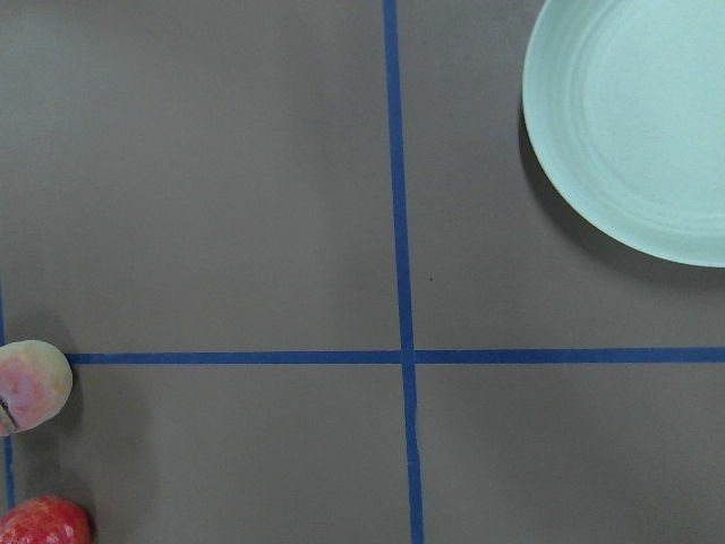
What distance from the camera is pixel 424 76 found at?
389 millimetres

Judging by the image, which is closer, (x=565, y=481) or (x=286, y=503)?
(x=565, y=481)

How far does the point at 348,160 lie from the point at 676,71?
0.231 metres

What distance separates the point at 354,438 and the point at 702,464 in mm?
242

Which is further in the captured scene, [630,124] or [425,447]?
[425,447]

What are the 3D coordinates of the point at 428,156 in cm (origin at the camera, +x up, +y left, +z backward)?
(8.4, -4.9, -38.9)

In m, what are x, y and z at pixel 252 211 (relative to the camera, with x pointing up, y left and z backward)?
(0.048, 0.091, -0.429)

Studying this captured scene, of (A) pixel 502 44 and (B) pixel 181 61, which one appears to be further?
(B) pixel 181 61

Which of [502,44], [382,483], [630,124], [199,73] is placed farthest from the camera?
[199,73]

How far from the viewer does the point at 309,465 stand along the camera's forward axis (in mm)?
421

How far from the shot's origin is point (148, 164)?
454mm

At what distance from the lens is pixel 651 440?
0.353m

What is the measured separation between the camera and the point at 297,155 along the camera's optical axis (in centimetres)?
41.7

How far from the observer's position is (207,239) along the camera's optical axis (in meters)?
0.441

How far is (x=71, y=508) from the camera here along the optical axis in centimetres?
46.5

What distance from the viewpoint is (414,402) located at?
39.7 cm

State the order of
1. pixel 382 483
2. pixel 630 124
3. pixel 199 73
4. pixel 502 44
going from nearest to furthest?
pixel 630 124 → pixel 502 44 → pixel 382 483 → pixel 199 73

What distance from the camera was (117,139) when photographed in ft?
1.518

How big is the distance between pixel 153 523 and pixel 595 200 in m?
0.448

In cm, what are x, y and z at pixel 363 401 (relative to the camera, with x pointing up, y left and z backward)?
(-10.3, 0.0, -40.7)

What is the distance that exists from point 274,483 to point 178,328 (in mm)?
154

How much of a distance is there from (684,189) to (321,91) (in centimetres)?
26.7

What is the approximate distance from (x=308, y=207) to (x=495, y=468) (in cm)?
24.2
